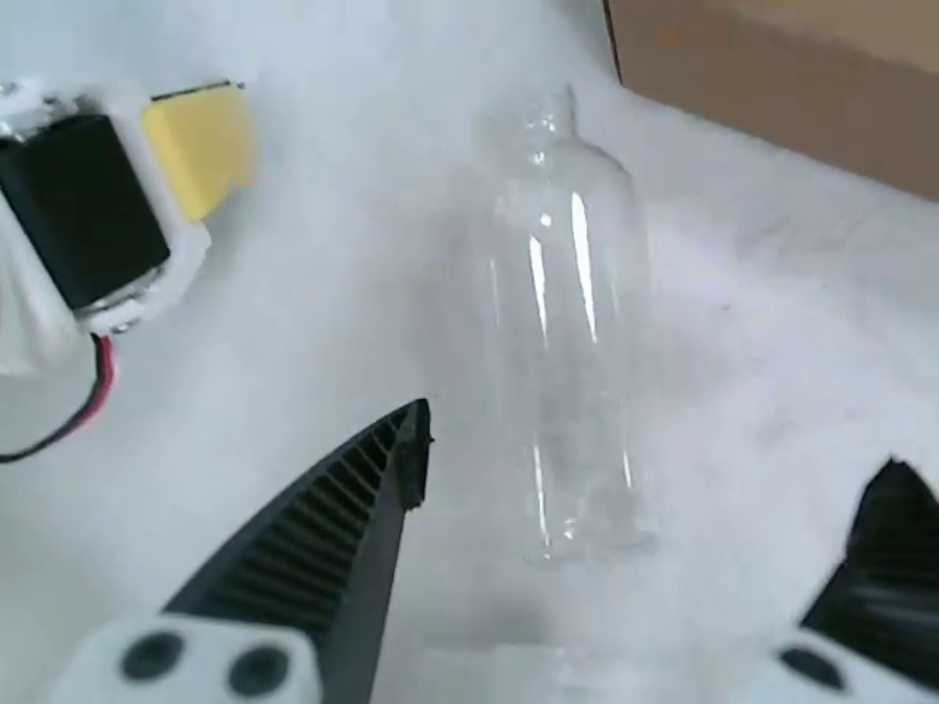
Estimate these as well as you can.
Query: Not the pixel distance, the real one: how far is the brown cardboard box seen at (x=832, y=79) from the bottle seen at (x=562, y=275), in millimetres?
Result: approximately 84 mm
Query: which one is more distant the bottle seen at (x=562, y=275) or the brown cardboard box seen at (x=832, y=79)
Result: the bottle
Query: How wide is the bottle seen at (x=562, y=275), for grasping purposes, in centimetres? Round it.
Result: approximately 5 cm
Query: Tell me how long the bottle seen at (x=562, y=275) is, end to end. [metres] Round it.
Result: approximately 0.15 m
